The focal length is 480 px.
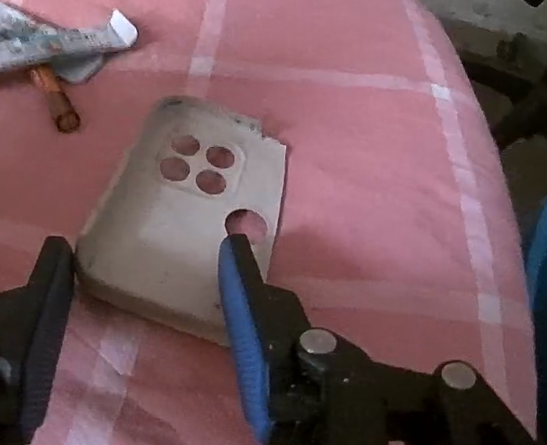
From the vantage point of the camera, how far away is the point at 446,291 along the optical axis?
13.7 centimetres

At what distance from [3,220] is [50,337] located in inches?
2.55

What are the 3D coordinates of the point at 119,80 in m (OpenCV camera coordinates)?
(-0.062, -0.057, 0.180)

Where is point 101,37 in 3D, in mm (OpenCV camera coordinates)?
(-72, -80, 185)

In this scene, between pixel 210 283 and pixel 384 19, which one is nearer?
pixel 210 283

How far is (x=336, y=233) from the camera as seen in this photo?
14.4 cm

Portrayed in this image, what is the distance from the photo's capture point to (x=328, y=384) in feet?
0.245

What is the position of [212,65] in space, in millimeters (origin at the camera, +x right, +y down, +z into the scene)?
(-24, -64, 188)

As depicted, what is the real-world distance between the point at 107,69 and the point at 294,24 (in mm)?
88

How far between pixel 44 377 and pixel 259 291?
4.7 centimetres

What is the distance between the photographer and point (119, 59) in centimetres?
18.7

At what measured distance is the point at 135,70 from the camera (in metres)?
0.184

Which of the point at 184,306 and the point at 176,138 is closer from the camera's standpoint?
the point at 184,306

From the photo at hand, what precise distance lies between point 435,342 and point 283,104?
103mm

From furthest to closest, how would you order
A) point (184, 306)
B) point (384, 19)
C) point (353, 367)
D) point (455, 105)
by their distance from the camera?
point (384, 19)
point (455, 105)
point (184, 306)
point (353, 367)

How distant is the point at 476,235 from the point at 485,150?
48 millimetres

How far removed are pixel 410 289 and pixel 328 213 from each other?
0.035 m

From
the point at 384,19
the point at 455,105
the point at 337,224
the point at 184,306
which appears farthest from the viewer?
the point at 384,19

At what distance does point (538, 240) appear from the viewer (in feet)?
0.665

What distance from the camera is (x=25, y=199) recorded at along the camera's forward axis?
0.456 ft

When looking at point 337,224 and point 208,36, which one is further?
point 208,36

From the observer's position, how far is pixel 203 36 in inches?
7.76

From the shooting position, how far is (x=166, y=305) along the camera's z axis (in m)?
0.118
